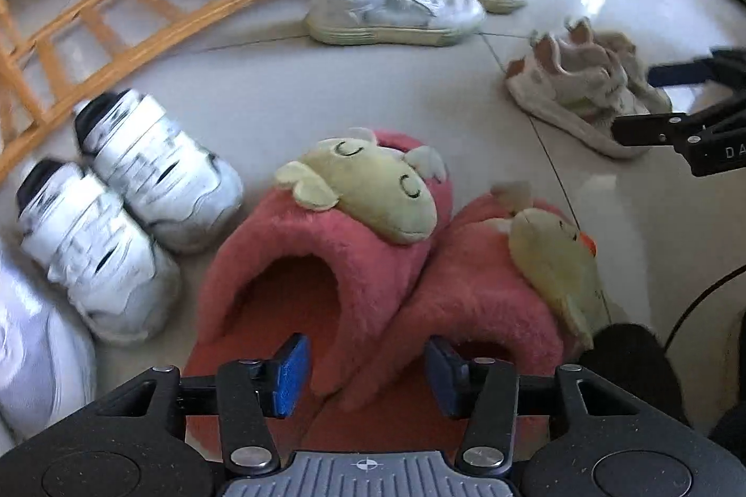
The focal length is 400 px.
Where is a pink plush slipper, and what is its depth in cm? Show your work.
Location: (294, 246)
Endpoints: (248, 219), (388, 324)
Span in the image = sqrt((388 - 248)^2 + (324 - 219)^2) = 175 px
True span ≈ 7.8 cm
Distance = focal length * true span / span in the image = 400 * 7.8 / 175 = 17.8 cm
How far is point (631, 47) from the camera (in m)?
0.296
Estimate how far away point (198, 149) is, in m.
0.252
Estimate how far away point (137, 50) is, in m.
0.284
